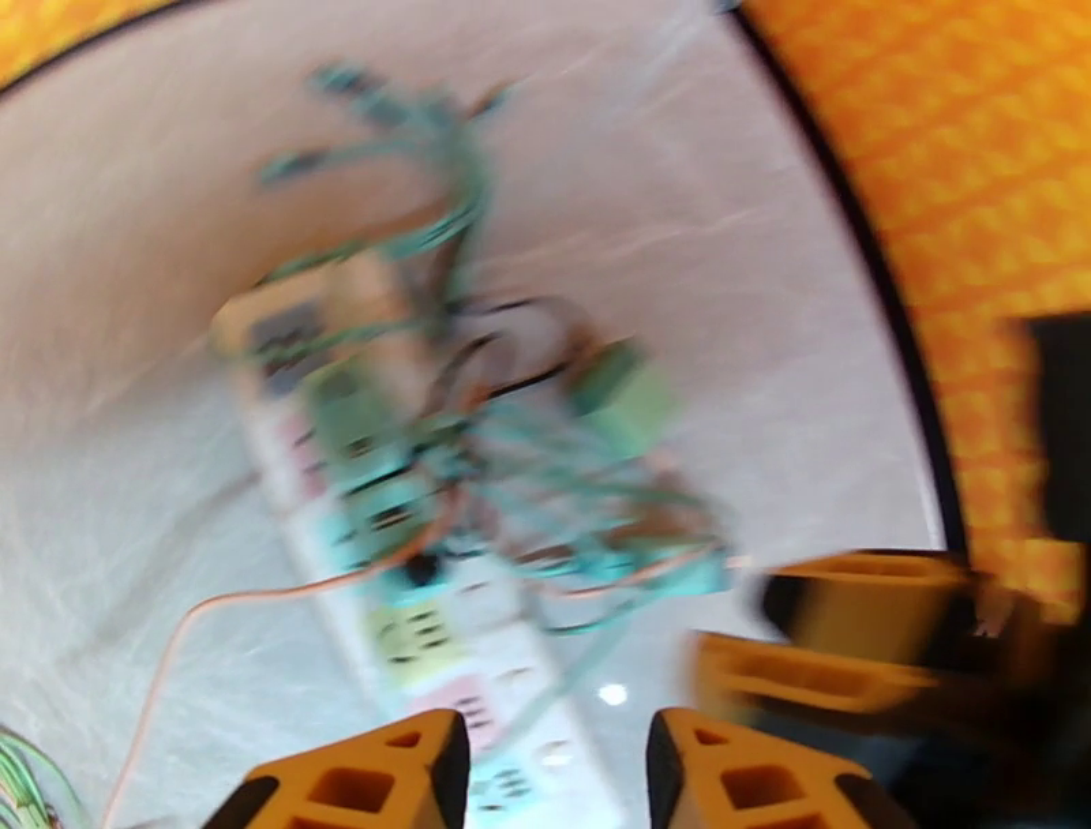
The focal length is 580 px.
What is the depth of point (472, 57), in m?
0.292
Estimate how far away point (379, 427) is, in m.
0.180
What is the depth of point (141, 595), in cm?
19.9
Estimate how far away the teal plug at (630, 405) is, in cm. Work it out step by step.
Real span: about 5.2 cm
Edges: (589, 362), (662, 437)
Span in pixels = sqrt((662 - 589)^2 + (437 - 362)^2) = 105 px
Distance from the camera = focal length * real span / span in pixels = 580 * 5.2 / 105 = 28.7 cm
